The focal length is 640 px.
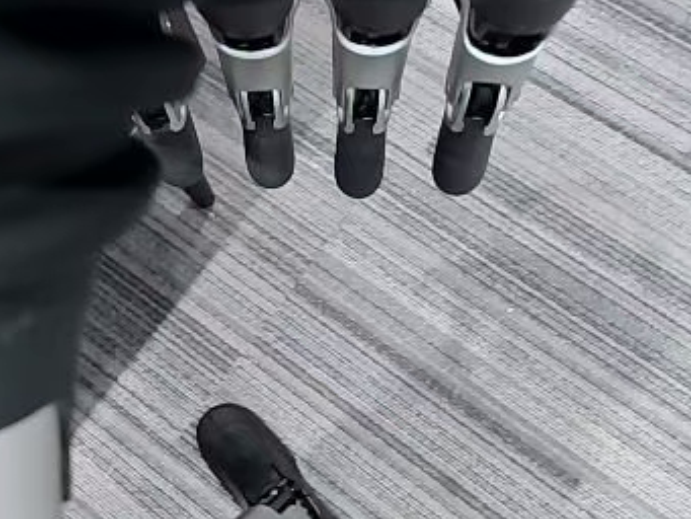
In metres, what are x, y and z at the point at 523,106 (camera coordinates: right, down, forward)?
(0.184, -0.155, 0.697)

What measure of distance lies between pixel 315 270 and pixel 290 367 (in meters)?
0.10

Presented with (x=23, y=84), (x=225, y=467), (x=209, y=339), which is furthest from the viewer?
(x=209, y=339)

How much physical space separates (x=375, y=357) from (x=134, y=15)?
1.865 ft

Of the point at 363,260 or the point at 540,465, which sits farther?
the point at 363,260

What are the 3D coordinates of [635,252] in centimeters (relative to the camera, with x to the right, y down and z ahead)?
(28.1, -0.4, 64.4)

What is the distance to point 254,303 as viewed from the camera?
0.64 meters

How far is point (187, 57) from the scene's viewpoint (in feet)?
0.26

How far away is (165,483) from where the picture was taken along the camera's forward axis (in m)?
0.59

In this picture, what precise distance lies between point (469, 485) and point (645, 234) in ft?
0.98

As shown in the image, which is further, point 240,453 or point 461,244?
point 461,244

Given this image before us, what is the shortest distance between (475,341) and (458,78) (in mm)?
502

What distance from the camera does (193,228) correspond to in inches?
26.42

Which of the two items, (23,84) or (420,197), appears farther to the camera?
(420,197)

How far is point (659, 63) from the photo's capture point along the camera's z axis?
0.71 metres

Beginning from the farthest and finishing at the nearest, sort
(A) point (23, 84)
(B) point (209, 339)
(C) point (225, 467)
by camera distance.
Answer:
(B) point (209, 339) → (C) point (225, 467) → (A) point (23, 84)

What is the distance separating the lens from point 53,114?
0.210ft

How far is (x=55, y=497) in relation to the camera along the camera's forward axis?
0.290 feet

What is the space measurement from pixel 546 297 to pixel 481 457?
16.8 cm

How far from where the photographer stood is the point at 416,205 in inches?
26.30

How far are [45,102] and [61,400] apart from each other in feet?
0.13

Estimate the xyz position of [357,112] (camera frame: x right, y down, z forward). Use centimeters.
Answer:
(0.3, -4.2, 19.5)

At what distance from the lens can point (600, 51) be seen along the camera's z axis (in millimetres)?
713
